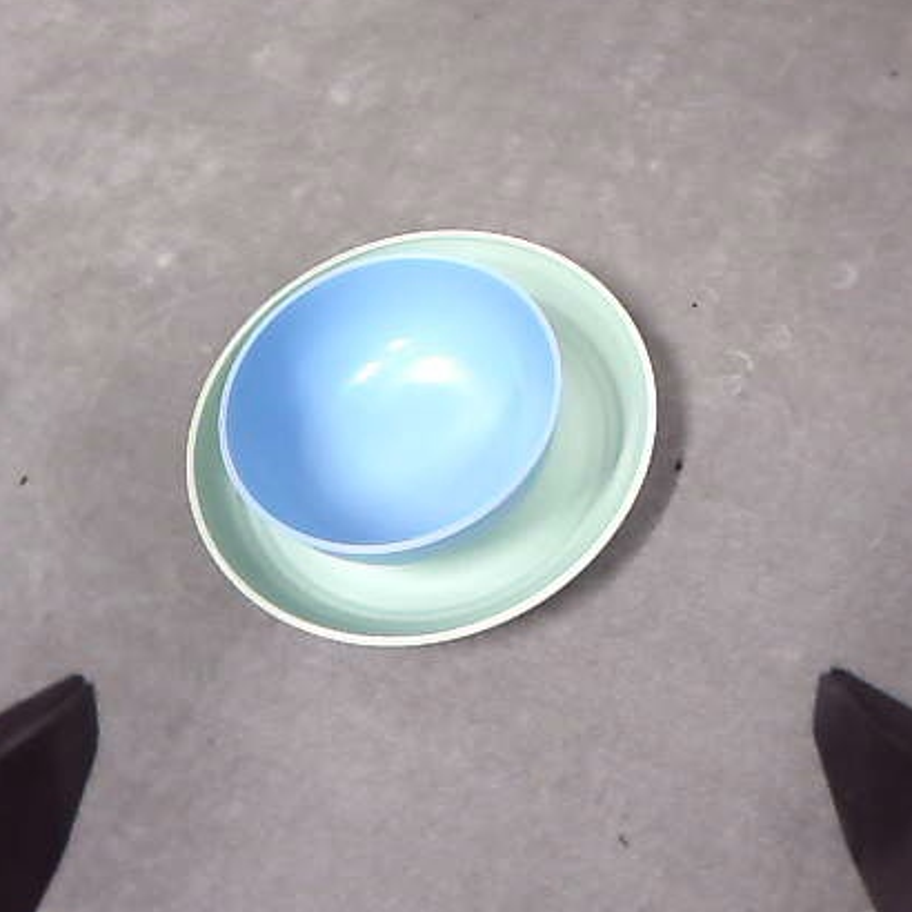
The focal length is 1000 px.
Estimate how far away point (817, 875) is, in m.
0.33
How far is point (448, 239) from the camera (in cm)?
46.7
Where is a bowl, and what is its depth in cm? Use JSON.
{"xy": [388, 401], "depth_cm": 45.4}
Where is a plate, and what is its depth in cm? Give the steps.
Position in the image: (581, 501)
Opposite edges: (187, 439), (655, 439)
Apparent span = 655 − 187 = 468 px
Physical span ≈ 20.0 cm
Depth = focal length × physical span / apparent span = 1000 × 20.0 / 468 = 42.7 cm
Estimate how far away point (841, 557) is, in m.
0.38
